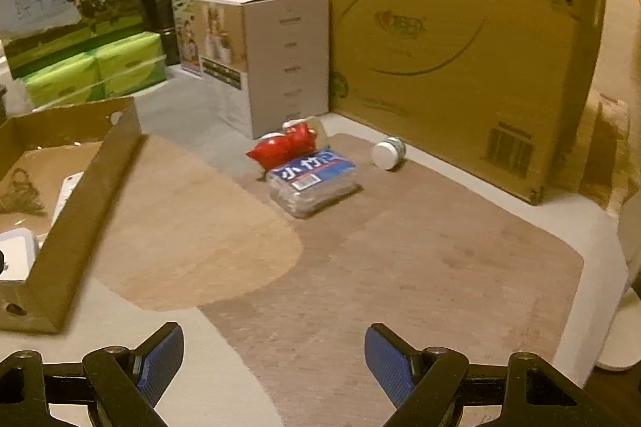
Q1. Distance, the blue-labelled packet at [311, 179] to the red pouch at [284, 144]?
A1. About 0.052 meters.

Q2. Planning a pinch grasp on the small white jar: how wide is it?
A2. 0.040 meters

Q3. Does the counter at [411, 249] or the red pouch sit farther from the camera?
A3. It's the red pouch.

